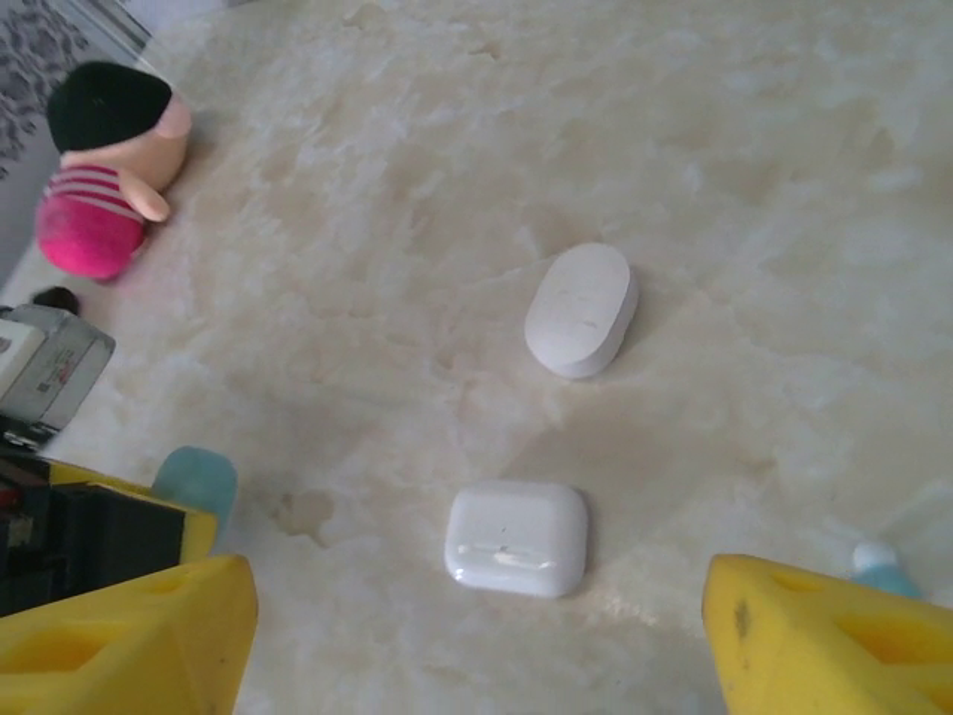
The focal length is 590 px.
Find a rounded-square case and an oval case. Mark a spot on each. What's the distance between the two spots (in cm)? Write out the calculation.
Rounded-square case: at (515, 539), depth ≈ 22.9 cm
Oval case: at (582, 310), depth ≈ 24.7 cm
Offset across the image ≈ 9.6 cm
Depth offset = 24.7 - 22.9 = 1.8 cm
Distance = sqrt(offset across the image^2 + depth offset^2) = sqrt(9.6^2 + 1.8^2) = 9.8 cm
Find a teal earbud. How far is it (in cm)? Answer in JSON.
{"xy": [879, 566], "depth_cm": 18.4}
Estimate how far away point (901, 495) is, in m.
0.195
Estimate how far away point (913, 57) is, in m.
0.250
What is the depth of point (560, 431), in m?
0.261
